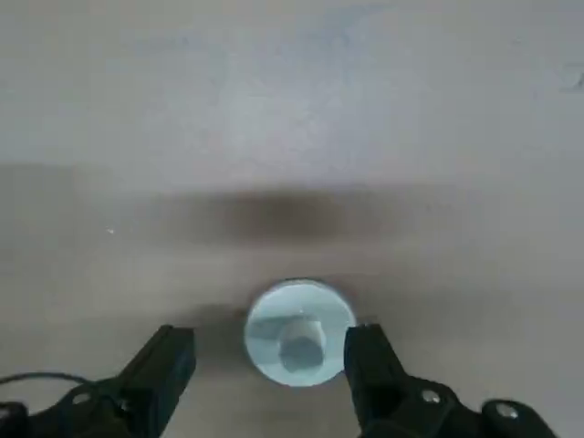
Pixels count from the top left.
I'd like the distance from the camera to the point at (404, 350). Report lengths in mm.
Approx. 200 mm.
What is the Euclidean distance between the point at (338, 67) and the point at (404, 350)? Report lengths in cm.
Approx. 15.8 cm.
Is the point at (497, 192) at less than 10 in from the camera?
Yes.
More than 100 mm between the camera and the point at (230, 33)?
Yes.
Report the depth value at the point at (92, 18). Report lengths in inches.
Approx. 6.8 in.
